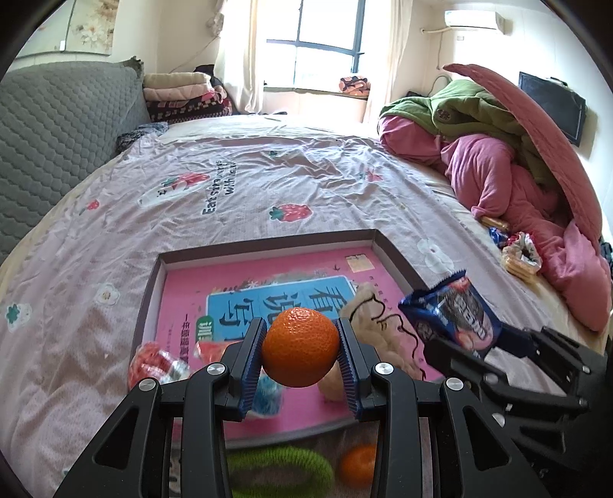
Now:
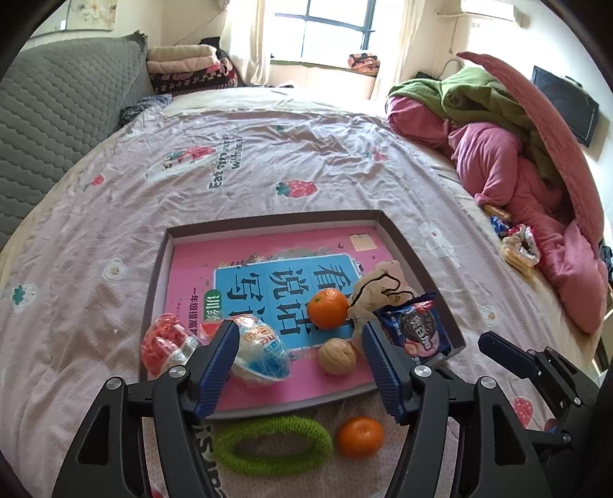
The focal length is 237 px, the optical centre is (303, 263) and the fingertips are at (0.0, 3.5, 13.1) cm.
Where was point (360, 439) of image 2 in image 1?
[364, 468]
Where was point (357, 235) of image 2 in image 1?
[353, 256]
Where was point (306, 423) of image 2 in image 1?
[304, 454]
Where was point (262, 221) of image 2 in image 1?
[256, 246]
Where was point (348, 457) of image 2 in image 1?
[352, 487]
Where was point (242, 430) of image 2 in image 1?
[234, 461]
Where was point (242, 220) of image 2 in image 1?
[235, 244]
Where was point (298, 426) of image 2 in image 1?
[295, 458]
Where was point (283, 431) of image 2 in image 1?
[278, 462]
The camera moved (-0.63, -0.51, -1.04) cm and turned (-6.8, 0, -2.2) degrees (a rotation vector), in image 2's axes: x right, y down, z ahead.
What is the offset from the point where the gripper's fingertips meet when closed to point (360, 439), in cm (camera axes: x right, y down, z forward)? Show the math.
Same point in image 1: (364, 468)
Lens distortion: too large to triangulate
Depth by eye: about 13.9 cm
Right of the camera: about 4.4 cm
Down from the camera: about 13.3 cm
From the fingertips = (right, down, depth) - fingertips = (4.4, 13.3, 13.9) - (0.0, 3.5, 13.1) = (4.4, 9.8, 0.8) cm
Between the fingers? no
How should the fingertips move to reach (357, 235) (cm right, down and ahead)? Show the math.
Same point in image 1: (353, 256)
Lens distortion: small
With the camera's turn undone = (353, 256) rotated by (6.8, 0, 2.2) degrees = (354, 230)
Shift in y = 230 - 235 = -5 px, too small to triangulate
Depth by eye: about 32.8 cm
Right of the camera: about 7.7 cm
Down from the camera: about -3.9 cm
From the fingertips = (right, down, depth) - fingertips = (7.7, -3.9, 32.8) - (0.0, 3.5, 13.1) = (7.7, -7.4, 19.7) cm
Between the fingers? no
